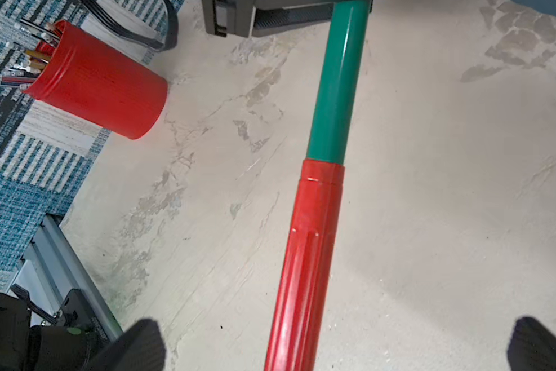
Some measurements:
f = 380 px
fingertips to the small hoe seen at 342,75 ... 15.3 cm.
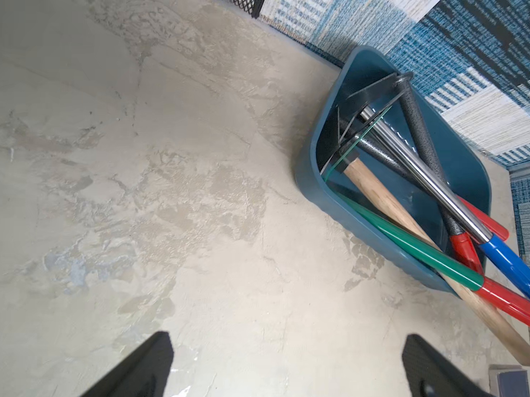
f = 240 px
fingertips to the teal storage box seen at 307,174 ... 21.5 cm.
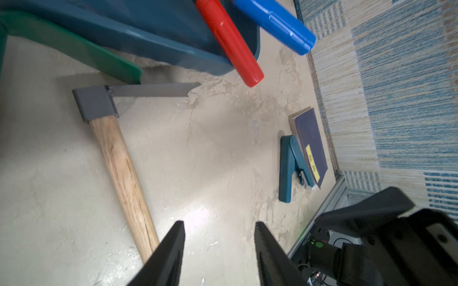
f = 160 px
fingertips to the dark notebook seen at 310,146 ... 42.0 cm.
